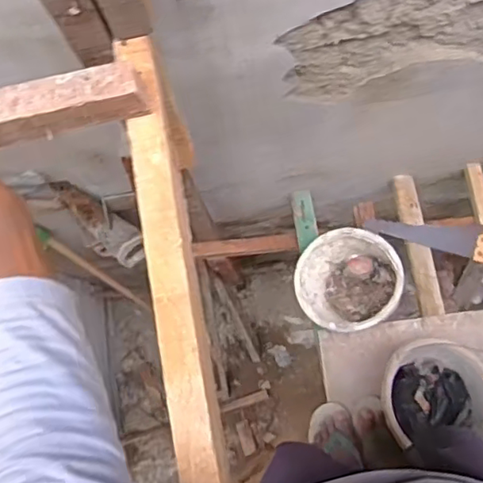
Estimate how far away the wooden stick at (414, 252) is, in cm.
150.9
